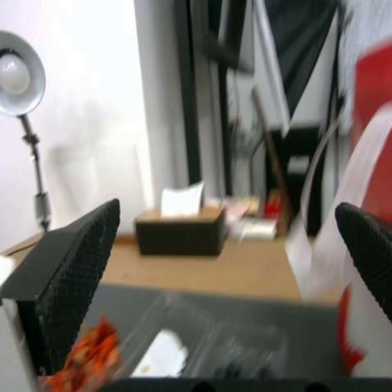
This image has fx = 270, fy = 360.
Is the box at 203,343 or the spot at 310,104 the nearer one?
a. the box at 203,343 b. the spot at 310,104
a. the box at 203,343

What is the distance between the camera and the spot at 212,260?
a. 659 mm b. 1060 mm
a. 659 mm

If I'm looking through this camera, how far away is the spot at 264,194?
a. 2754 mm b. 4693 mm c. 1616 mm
a. 2754 mm

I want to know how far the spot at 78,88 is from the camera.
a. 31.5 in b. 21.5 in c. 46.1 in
a. 31.5 in

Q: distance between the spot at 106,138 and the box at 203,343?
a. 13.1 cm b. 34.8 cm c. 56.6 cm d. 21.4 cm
c. 56.6 cm

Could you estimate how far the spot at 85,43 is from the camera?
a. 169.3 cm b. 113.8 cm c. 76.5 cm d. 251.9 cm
c. 76.5 cm

